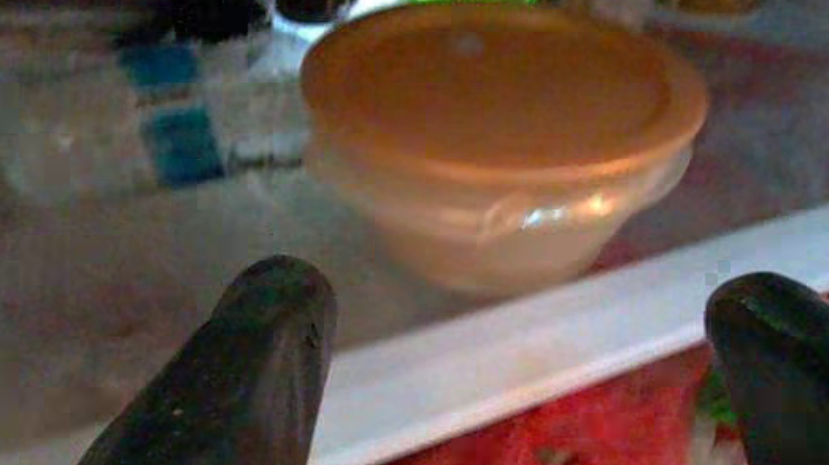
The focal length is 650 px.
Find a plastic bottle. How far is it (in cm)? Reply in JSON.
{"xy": [146, 118], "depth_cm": 23.5}
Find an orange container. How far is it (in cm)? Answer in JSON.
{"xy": [499, 203], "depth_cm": 17.4}
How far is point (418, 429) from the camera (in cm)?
17.1
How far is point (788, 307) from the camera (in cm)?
8.6
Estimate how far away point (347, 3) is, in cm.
38.3
